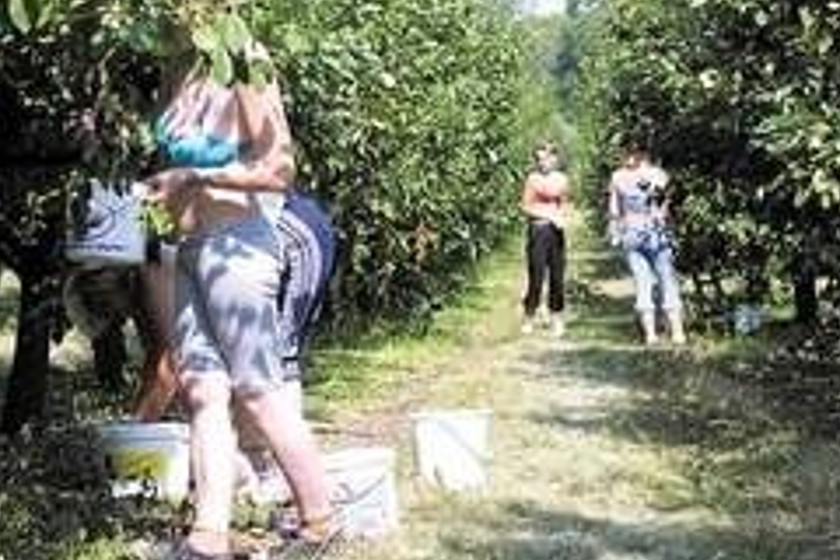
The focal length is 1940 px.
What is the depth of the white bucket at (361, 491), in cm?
655.5
